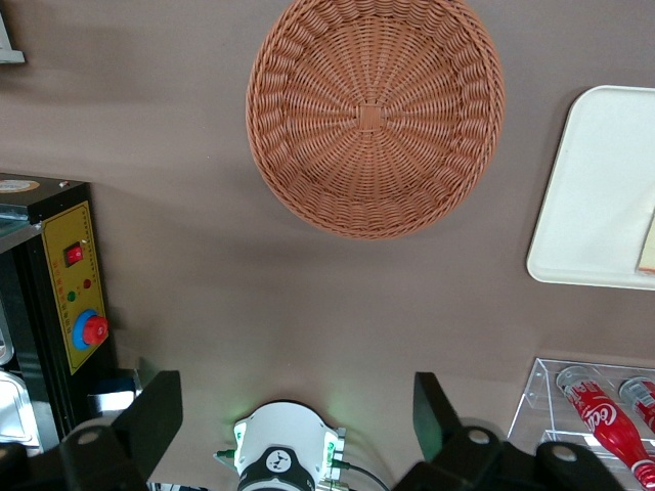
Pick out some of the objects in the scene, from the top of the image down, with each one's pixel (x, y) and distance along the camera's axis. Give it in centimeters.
round wicker basket: [366, 119]; 49.0 cm
white plastic tray: [598, 210]; 53.7 cm
black and yellow machine: [56, 347]; 52.4 cm
clear plastic container: [543, 413]; 68.4 cm
red soda bottle: [608, 423]; 53.6 cm

